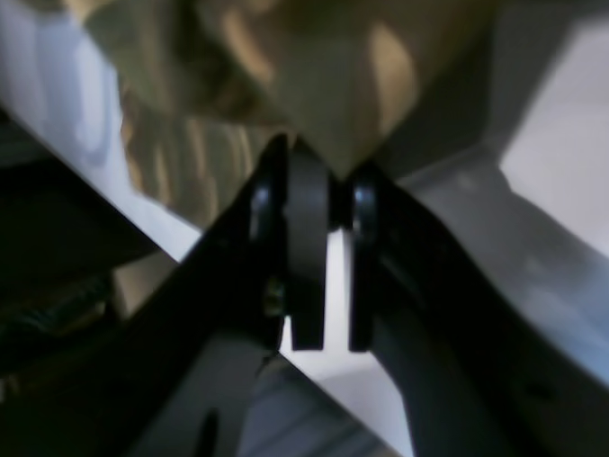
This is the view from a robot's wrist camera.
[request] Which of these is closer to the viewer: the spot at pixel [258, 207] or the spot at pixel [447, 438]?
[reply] spot at pixel [447, 438]
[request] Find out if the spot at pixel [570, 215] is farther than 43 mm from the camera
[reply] Yes.
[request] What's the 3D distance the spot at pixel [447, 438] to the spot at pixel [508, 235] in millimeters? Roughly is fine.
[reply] 64
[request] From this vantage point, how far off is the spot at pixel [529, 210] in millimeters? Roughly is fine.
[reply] 111
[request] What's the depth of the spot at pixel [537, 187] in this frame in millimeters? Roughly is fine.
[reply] 108
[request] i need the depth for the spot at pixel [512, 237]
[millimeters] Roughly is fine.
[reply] 116
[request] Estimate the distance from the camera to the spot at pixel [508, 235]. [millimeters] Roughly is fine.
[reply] 117
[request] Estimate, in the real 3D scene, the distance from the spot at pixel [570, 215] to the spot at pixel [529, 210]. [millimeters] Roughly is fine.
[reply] 9
